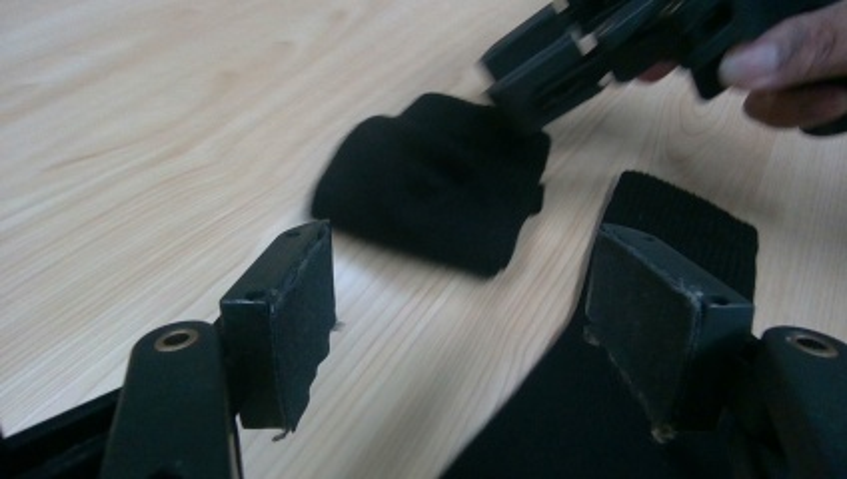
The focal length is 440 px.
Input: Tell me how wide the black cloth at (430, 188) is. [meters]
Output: about 0.099 m
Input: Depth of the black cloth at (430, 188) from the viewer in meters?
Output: about 0.195 m
